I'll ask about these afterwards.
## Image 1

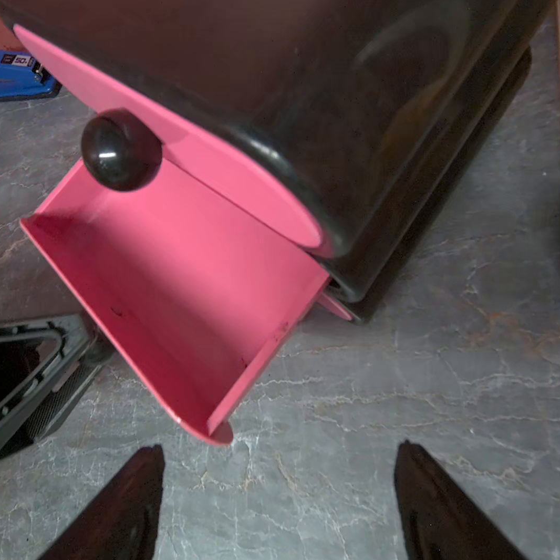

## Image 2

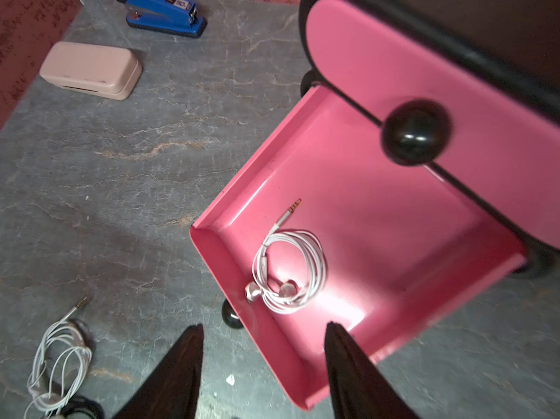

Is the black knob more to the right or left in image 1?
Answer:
Left.
